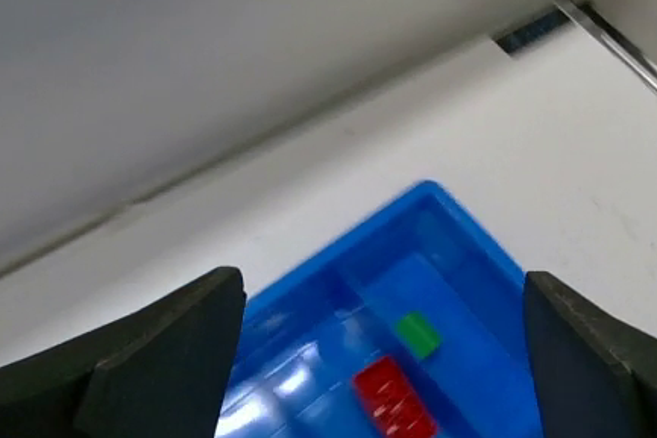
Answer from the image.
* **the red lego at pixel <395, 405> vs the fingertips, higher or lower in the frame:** Lower.
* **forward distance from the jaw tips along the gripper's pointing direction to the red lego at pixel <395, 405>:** 3.0 in.
